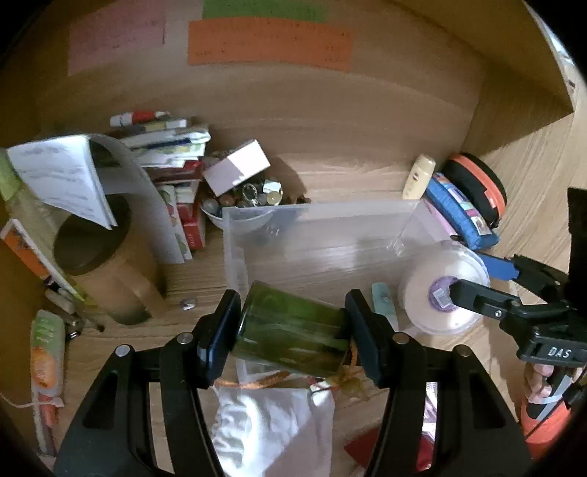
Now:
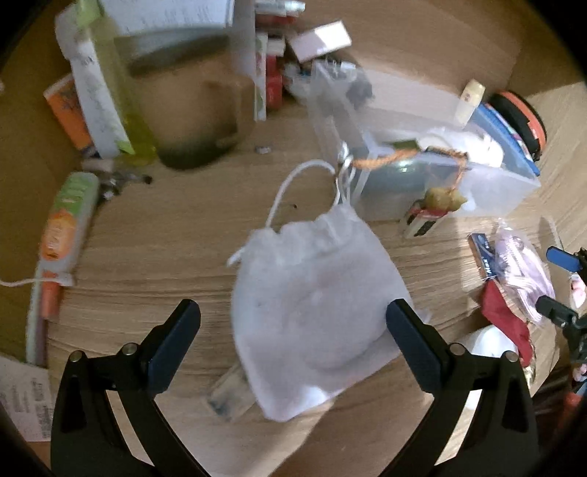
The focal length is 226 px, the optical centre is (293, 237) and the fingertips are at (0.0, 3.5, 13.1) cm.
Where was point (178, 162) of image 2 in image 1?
[119, 320]
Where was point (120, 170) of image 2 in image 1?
[78, 311]
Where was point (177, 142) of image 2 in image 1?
[112, 310]
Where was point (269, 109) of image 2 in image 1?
[194, 250]
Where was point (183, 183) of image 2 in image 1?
[127, 334]
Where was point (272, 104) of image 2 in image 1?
[194, 246]
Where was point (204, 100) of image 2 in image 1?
[122, 290]
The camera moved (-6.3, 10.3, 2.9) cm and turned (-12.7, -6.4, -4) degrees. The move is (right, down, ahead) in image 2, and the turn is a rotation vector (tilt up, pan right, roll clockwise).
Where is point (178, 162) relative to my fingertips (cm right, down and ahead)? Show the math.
In image 1: (119, 320)
Lens distortion: too large to triangulate
Depth ≈ 18.1 cm
Right of the camera ≈ -10.7 cm
Down from the camera ≈ -7.0 cm
From the fingertips = (right, down, depth) - fingertips = (-10.7, -7.0, 18.1) - (0.0, 3.5, 13.1) = (-10.7, -10.5, 5.0) cm
Between the fingers? no
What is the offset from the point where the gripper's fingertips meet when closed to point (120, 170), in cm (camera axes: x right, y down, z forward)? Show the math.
In image 1: (78, 311)
Lens distortion: too large to triangulate
Depth ≈ 18.1 cm
Right of the camera ≈ -18.6 cm
Down from the camera ≈ -7.2 cm
From the fingertips = (right, down, depth) - fingertips = (-18.6, -7.2, 18.1) - (0.0, 3.5, 13.1) = (-18.6, -10.7, 5.0) cm
Between the fingers? no
